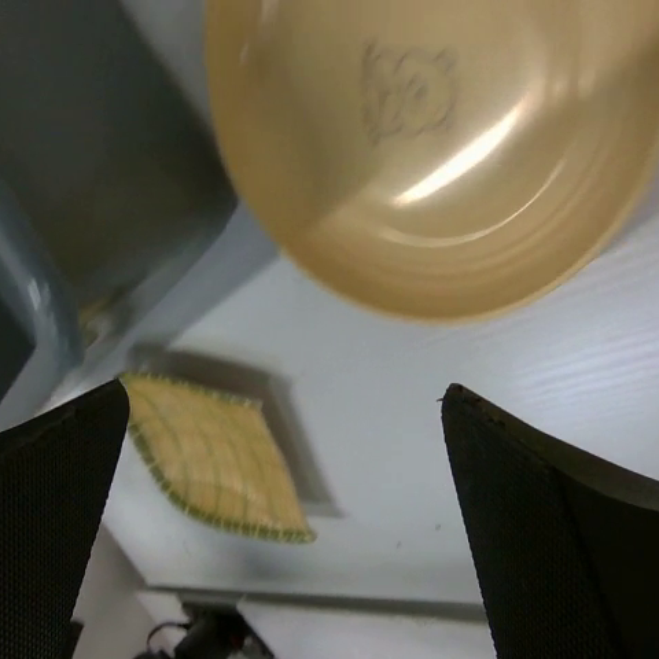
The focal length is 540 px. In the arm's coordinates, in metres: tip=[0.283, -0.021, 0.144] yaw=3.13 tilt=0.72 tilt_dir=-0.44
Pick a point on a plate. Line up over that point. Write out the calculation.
Plate: pixel (444, 151)
Going straight down, the gripper lands at: (482, 236)
Error right in the image ≈ -0.023 m
Error up in the image ≈ 0.033 m
Image right, in the arm's axes = (cos(yaw), sin(yaw)) = (cos(3.13), sin(3.13)) = (-1.000, 0.012)
Image up, in the arm's axes = (-sin(yaw), cos(yaw)) = (-0.012, -1.000)
Move = error right · image right + error up · image up = -0.023 · (-1.000, 0.012) + 0.033 · (-0.012, -1.000) = (0.023, -0.033) m
Goal = tip + move = (0.283, -0.021) + (0.023, -0.033) = (0.306, -0.054) m
Length of the move = √(0.023² + (-0.033)²) = 0.040 m
Lined up already (within 0.02 m)? 0.040 ≥ 0.02, so no
